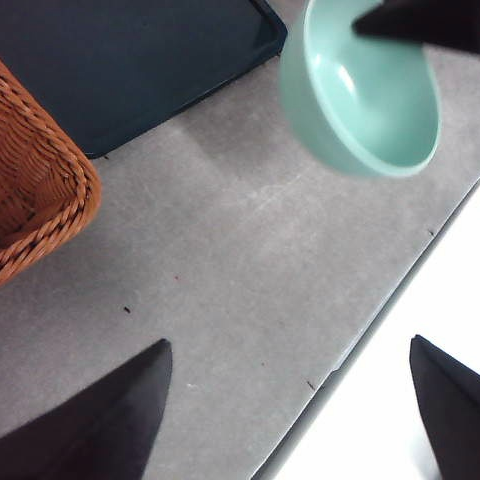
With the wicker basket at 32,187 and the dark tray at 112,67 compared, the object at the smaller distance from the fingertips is the wicker basket.
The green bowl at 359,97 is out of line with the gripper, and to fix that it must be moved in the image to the left.
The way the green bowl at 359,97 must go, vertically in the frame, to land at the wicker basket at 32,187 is down.
